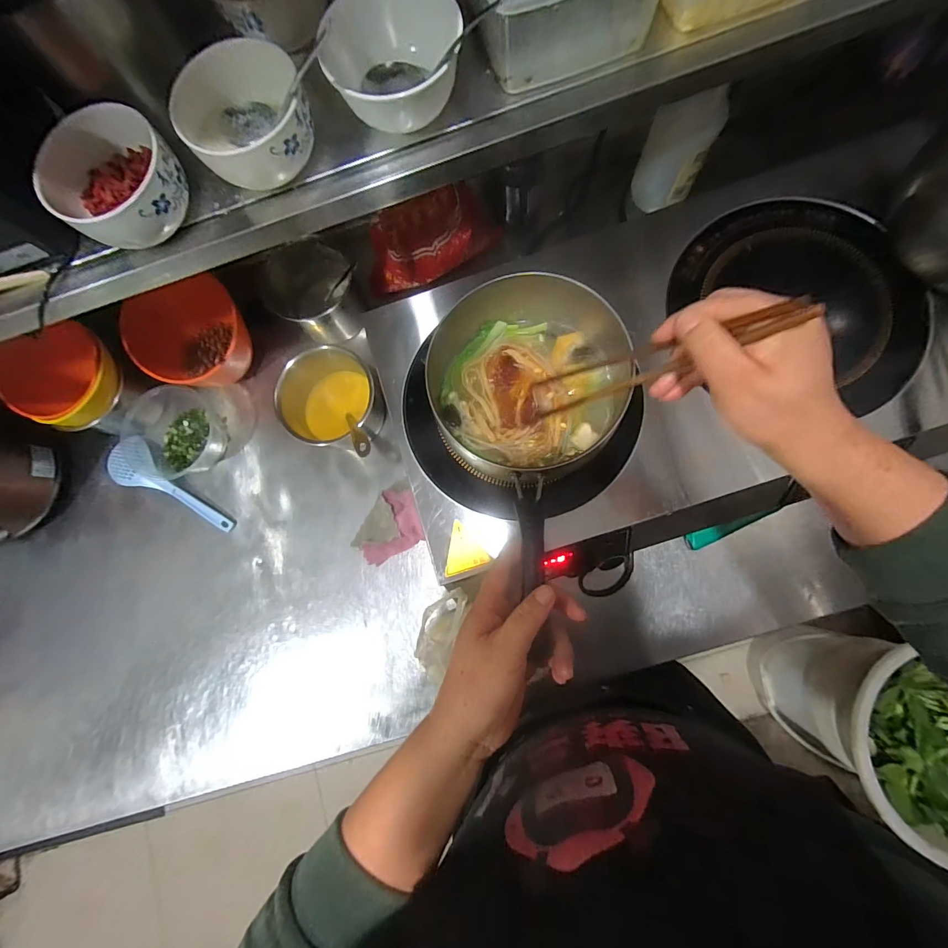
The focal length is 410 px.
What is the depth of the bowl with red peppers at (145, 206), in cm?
35.8
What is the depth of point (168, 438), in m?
0.611
